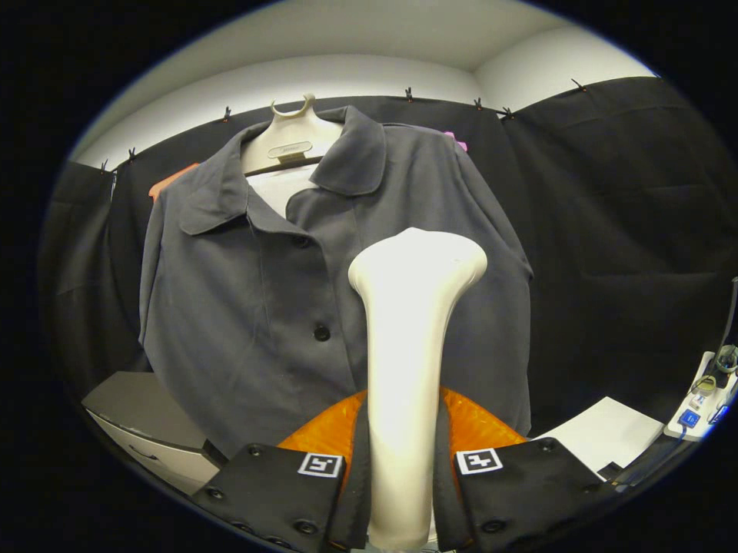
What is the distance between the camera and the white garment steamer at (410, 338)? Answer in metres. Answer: 0.117 metres
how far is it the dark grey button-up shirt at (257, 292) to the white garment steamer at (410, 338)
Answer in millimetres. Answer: 167 millimetres
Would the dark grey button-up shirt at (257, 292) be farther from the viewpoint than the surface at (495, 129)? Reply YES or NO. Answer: NO
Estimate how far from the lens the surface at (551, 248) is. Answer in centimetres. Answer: 87.2 centimetres
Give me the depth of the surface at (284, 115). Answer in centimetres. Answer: 25.1 centimetres
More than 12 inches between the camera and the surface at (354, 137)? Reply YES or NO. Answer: NO
